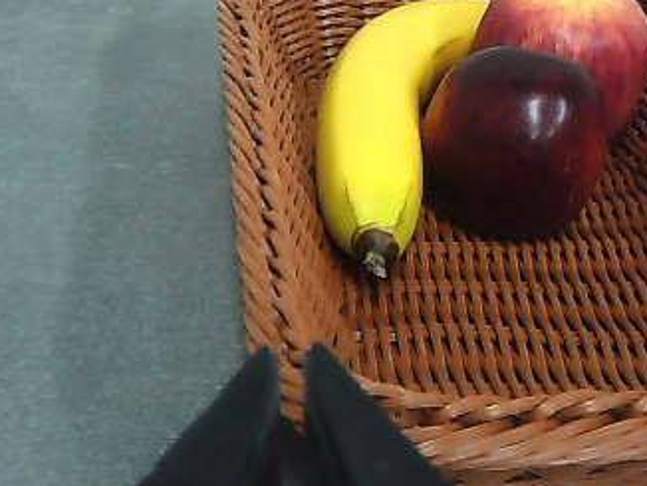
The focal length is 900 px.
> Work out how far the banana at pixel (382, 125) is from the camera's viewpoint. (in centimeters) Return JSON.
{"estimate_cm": 30.6}
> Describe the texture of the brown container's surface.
It has a woven, wicker-like texture with interlaced strands.
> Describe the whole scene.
A brown woven basket sits on a gray-green surface and holds a yellow banana beside two reddish, apple-like fruits. The dark tips of a gripper reach in from the bottom edge, near the basket's rim.
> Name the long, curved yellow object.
It is a banana.
